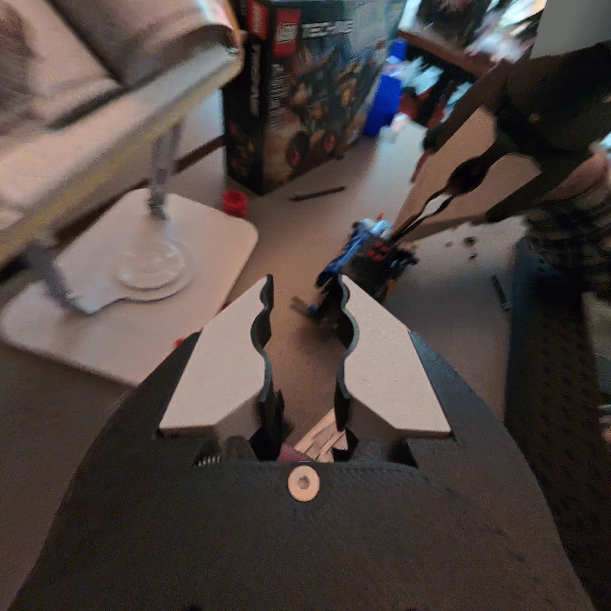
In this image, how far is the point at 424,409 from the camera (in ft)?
0.219

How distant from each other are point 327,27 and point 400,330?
0.343 meters

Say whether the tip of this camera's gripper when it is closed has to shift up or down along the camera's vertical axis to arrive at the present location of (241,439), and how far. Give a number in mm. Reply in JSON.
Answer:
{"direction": "down", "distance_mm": 46}

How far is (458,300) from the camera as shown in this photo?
35.0 cm

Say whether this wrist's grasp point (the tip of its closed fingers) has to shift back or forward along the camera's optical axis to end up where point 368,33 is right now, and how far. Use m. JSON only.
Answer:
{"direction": "forward", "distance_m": 0.167}

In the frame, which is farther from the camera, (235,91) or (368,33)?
(368,33)

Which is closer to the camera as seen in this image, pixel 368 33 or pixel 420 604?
pixel 420 604

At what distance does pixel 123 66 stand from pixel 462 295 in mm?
397

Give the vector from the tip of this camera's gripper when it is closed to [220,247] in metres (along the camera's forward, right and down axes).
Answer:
(0.158, -0.103, -0.054)

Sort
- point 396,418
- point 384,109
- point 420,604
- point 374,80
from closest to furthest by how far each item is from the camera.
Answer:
point 420,604, point 396,418, point 374,80, point 384,109

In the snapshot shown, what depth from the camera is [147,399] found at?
69 millimetres

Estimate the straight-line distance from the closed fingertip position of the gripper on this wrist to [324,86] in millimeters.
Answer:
307

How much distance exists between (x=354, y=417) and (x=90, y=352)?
25.8cm

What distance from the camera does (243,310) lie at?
0.105 meters

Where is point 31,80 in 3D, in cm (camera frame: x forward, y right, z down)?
(9.4, -10.0, -8.3)

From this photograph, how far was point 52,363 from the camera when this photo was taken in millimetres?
221

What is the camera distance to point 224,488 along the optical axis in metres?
0.048

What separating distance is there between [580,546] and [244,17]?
0.537 m

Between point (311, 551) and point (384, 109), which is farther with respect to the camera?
point (384, 109)

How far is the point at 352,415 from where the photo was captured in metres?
0.071

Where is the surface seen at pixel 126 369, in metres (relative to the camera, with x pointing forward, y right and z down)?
(0.227, -0.158, 0.056)

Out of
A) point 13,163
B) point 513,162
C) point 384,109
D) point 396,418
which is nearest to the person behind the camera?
point 396,418

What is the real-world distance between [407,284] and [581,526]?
0.272m

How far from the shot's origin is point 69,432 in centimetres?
20.1

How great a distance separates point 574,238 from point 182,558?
449mm

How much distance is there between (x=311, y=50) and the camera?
269mm

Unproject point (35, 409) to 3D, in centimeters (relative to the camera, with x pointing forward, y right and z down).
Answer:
(20.3, -21.5, 8.2)
